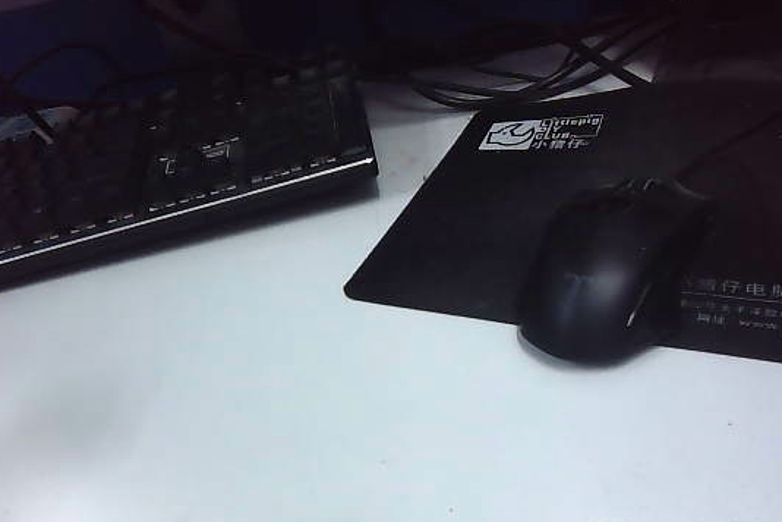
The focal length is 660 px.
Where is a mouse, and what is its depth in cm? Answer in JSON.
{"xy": [607, 289], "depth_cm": 26.4}
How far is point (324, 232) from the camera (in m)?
0.397
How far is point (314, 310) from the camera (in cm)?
34.2
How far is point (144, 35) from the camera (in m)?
0.551
